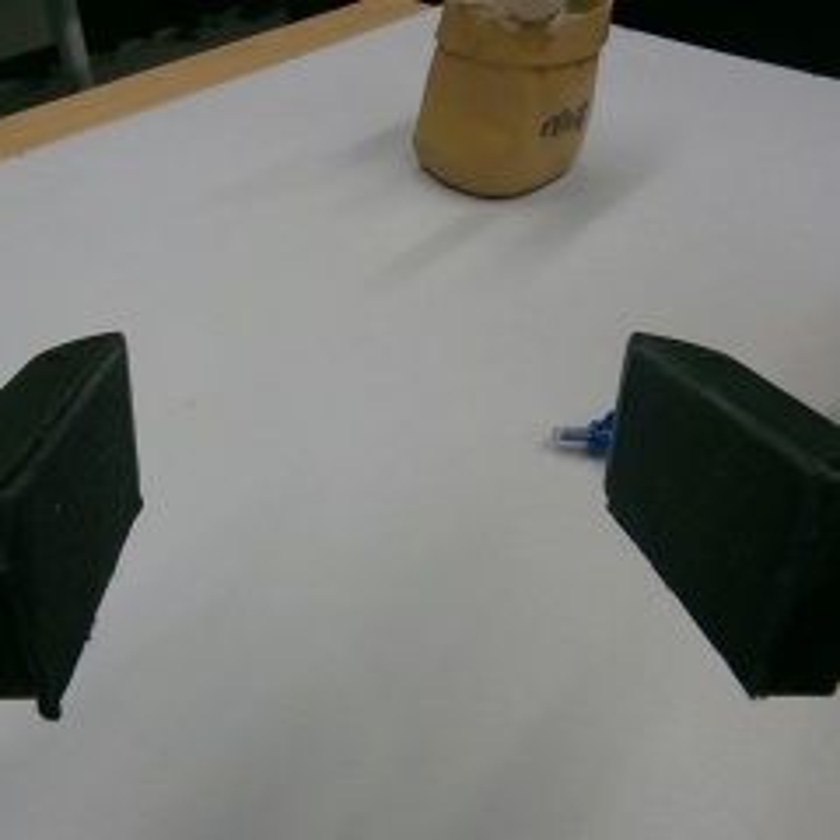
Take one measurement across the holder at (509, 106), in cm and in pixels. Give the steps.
Real span ≈ 7.4 cm
Edge pixels: (430, 74), (591, 109)
Apparent span = √((591 - 430)² + (109 - 74)²) = 165 px
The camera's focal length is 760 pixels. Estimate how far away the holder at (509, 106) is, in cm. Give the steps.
Distance = focal length · real span / apparent span = 760 · 7.4 / 165 = 34.1 cm
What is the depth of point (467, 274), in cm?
31.0
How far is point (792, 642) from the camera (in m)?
0.080
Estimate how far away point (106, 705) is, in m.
0.180
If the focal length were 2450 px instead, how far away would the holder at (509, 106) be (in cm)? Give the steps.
Distance = focal length · real span / apparent span = 2450 · 7.4 / 165 = 109.9 cm
